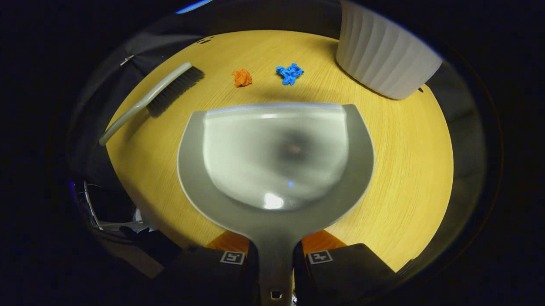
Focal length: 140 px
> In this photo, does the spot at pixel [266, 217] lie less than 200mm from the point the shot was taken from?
yep
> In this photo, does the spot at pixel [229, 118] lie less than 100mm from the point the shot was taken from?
nope
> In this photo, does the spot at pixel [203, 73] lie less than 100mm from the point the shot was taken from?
nope
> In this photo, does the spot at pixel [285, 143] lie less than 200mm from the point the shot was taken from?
yep
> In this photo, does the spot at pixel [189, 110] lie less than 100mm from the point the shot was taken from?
nope
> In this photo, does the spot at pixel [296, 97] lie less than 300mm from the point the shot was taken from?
yep
